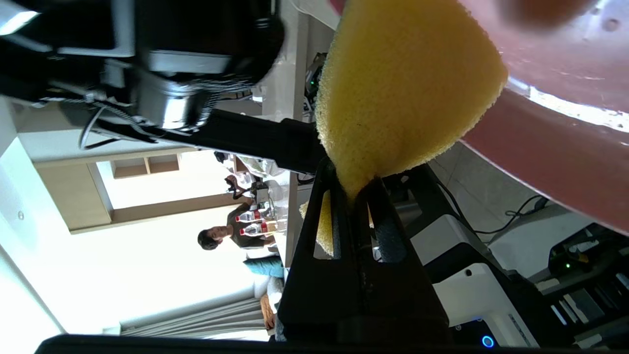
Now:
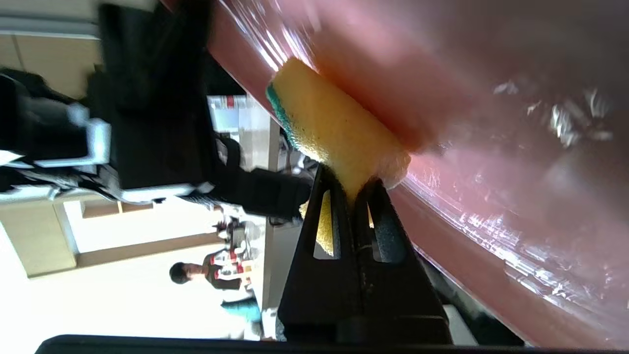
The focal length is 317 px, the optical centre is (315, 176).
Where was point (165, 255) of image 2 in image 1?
[192, 214]
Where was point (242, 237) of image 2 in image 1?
[265, 197]
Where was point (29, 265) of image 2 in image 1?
[69, 220]
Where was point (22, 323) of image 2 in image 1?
[68, 271]
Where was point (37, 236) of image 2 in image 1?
[74, 193]
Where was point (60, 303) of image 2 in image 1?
[99, 255]
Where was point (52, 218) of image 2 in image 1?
[87, 177]
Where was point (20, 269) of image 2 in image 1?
[61, 222]
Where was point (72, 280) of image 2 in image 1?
[108, 234]
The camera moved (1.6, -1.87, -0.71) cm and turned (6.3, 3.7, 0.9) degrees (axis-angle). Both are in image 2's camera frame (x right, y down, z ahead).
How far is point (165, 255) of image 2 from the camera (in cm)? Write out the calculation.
Same point in image 1: (192, 214)
Lens distortion: small
Without the rotation = (192, 214) rotated by (-6.3, -3.7, -0.9) degrees = (166, 254)
Shift in x = 166 - 165 = 1 px, too small to triangulate
Depth ~ 351.3 cm
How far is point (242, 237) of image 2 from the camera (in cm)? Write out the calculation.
Same point in image 1: (265, 197)
Lens distortion: small
Without the rotation = (265, 197) rotated by (-6.3, -3.7, -0.9) degrees = (244, 234)
Shift in y = 234 - 237 = -3 px, too small to triangulate
Depth ~ 193.1 cm
